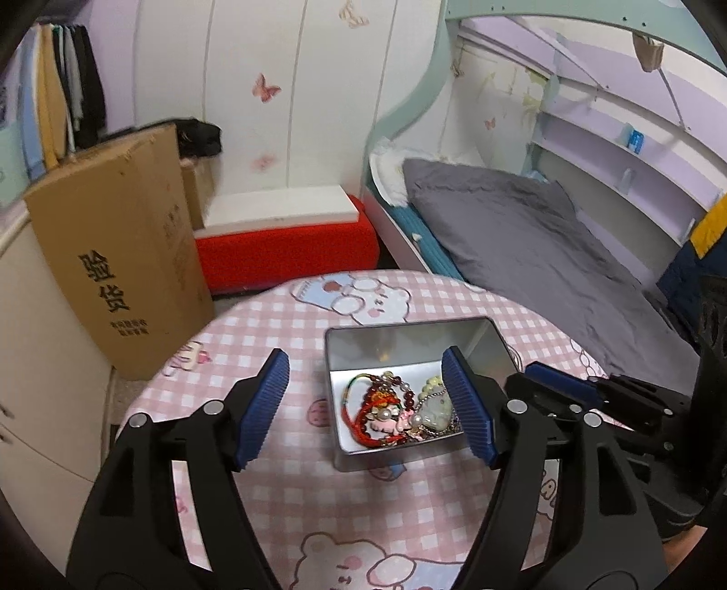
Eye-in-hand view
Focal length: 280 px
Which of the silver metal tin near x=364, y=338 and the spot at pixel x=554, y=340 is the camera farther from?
The spot at pixel x=554, y=340 is the farther one.
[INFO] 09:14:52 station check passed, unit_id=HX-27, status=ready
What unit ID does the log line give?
HX-27
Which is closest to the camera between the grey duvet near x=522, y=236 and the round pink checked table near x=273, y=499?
Going with the round pink checked table.
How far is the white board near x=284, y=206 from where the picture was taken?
Maybe 112.1 centimeters.
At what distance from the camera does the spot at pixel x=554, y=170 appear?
Somewhere near 143.9 centimeters.
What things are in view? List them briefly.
Gripper fingers, metal container, jewellery, checked tablecloth, cardboard box, bed, shelves, hanging clothes
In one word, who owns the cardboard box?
Unknown
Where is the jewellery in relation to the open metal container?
The jewellery is inside the open metal container.
